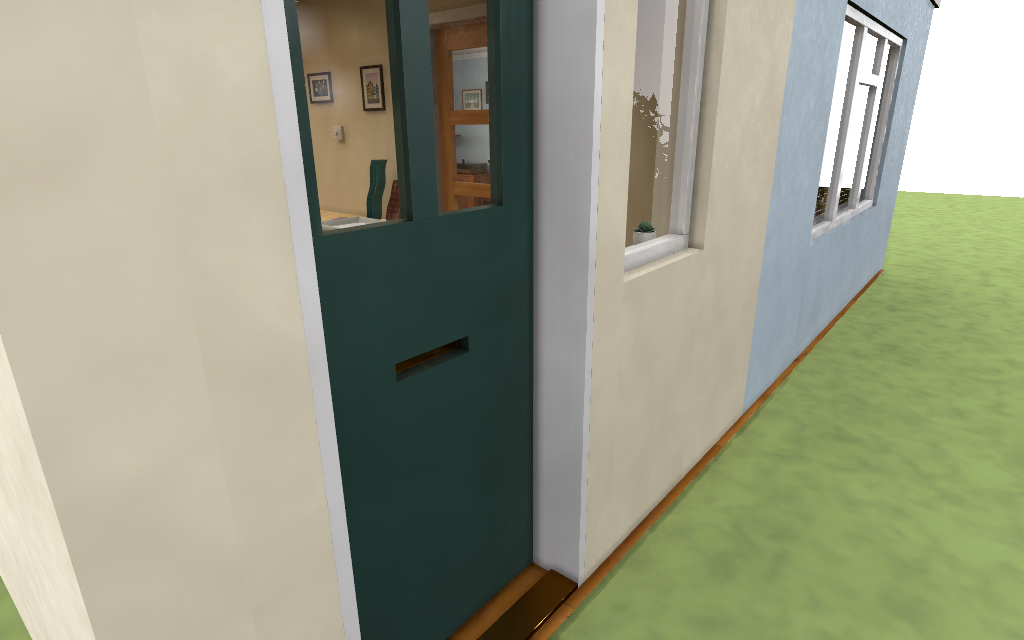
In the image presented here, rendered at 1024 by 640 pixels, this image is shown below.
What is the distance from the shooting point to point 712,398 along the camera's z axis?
2.598m

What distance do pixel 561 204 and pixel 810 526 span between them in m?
1.691

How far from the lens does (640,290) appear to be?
1833 mm

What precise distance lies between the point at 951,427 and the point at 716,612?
1998 millimetres

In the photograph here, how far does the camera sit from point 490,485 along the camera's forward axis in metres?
1.734

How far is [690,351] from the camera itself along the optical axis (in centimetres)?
227.3

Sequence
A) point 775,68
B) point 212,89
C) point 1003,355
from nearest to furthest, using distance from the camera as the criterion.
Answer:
point 212,89 → point 775,68 → point 1003,355

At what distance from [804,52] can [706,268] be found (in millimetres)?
1235

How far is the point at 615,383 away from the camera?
182.7 cm

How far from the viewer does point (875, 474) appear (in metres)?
2.613

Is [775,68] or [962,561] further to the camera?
[775,68]

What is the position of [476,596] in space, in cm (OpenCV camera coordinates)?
(-11.0, 85.5, 179.4)

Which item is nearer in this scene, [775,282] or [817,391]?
[775,282]

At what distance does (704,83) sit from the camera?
2016 millimetres

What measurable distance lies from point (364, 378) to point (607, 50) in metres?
0.985

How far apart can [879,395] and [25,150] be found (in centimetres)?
386.1

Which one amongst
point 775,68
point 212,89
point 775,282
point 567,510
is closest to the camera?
point 212,89

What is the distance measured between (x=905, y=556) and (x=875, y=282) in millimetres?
4336

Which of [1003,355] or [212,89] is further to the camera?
[1003,355]

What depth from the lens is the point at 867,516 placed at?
233.7 cm

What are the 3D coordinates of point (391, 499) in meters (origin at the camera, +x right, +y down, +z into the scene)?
(-0.296, 0.441, 1.424)

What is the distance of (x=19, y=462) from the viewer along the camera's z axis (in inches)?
32.53

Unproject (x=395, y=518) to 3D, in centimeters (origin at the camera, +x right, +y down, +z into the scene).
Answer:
(-29.1, 49.6, 144.8)
